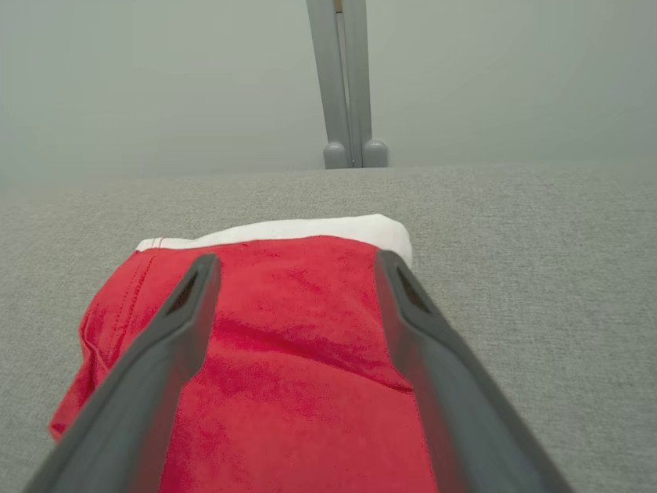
Query: Tell me how far into the scene the spot at (x=376, y=453) sits, measured from the camera.
Result: 5.9 inches
Query: Tell me how far into the scene the spot at (x=518, y=452) sits, measured from the camera.
Result: 2.4 inches
Query: Tell me how far into the scene the spot at (x=428, y=44) sits, measured from the camera.
Result: 21.0 inches
Query: Tell me how far into the scene the spot at (x=59, y=250) sits, measured from the camera.
Result: 12.8 inches
Query: Tell me how far into the scene the spot at (x=220, y=46) sits, measured from the camera.
Result: 22.4 inches
Query: Tell me how far into the scene the spot at (x=303, y=152) sits, measured from the camera.
Result: 26.9 inches
Query: Please determine how far apart the spot at (x=376, y=453) and the spot at (x=303, y=152) are.
Result: 23.2 inches
Query: What's the depth of the spot at (x=590, y=4) in this frame?
Result: 18.7 inches
